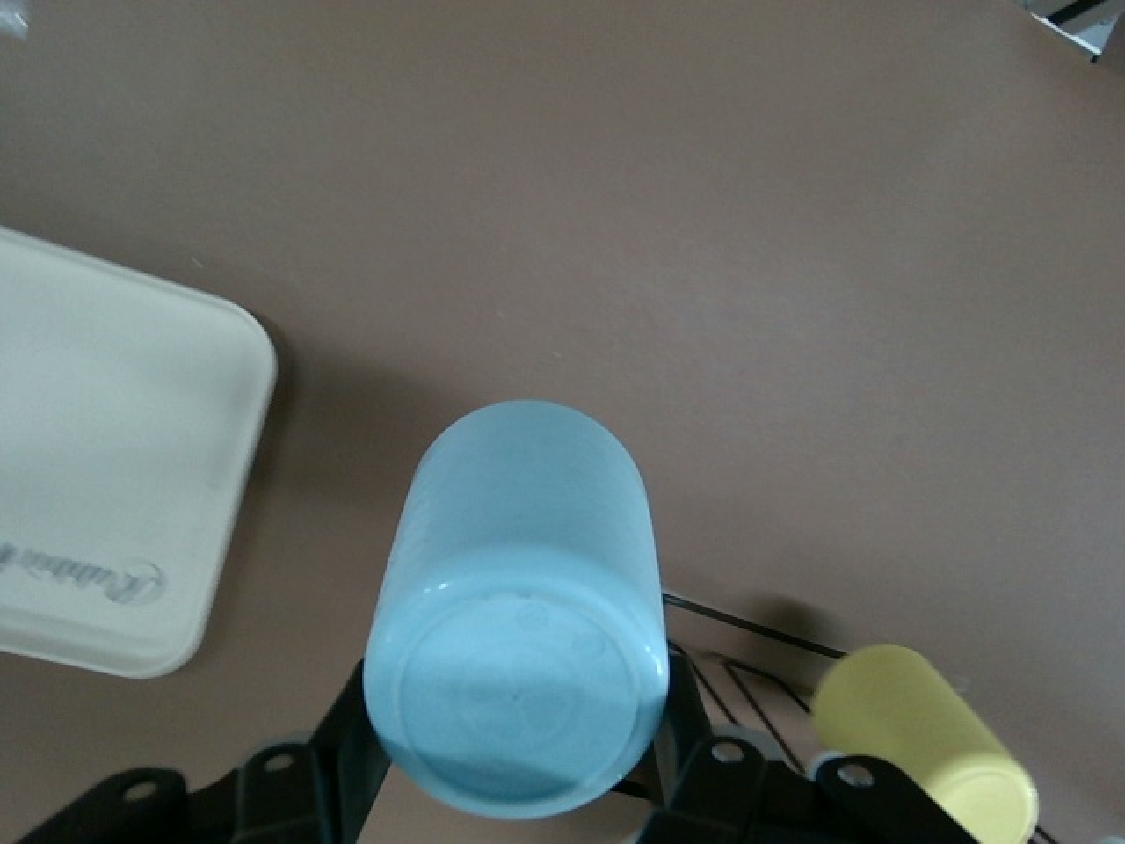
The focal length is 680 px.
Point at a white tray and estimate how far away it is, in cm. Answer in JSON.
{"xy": [137, 377], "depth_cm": 36.7}
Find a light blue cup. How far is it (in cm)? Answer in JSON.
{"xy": [517, 667], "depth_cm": 12.6}
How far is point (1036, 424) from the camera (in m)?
0.445
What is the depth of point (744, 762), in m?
0.111
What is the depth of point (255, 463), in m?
0.385
